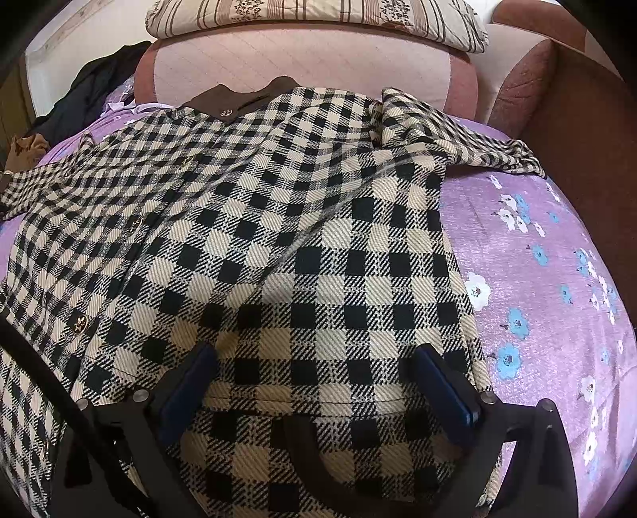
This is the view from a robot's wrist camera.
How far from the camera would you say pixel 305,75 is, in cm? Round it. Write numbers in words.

Thirty-five centimetres.

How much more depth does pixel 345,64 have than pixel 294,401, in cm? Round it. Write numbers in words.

Twenty-four centimetres.

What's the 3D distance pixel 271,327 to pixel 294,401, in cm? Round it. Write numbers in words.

Four centimetres.

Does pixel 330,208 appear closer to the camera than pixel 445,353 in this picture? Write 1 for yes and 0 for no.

0

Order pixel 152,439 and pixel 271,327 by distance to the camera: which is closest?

Pixel 152,439.

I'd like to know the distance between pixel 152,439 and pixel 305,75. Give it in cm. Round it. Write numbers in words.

Fifty-two centimetres.

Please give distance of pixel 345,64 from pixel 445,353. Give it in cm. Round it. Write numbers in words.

Forty-nine centimetres.

